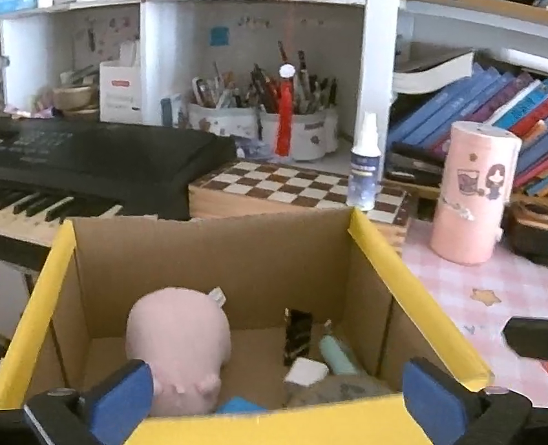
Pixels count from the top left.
Ranking the pink plush pig located at (178, 341) and the spot at (263, 170) by depth, the farther comes out as the spot at (263, 170).
Of the spot at (148, 343) and the spot at (254, 329), the more distant from the viewpoint is the spot at (254, 329).
From the viewpoint of this photo, the spot at (408, 13) is 82.8 centimetres away.
The vector from the spot at (300, 179) to the pink plush pig located at (178, 341) has a length of 40.4 centimetres.
The depth of the spot at (89, 205) is 63.5 centimetres.
The 3D distance between the spot at (89, 205) and the spot at (408, 13) comes to 65.8 centimetres.
